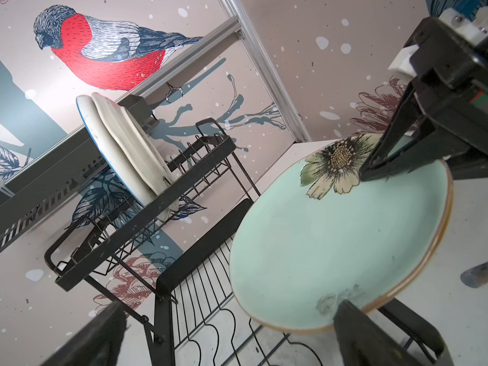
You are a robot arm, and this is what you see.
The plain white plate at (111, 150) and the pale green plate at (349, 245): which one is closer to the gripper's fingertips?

the pale green plate

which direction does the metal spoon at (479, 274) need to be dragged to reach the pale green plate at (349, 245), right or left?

left

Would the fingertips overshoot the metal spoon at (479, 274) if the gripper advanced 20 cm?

yes

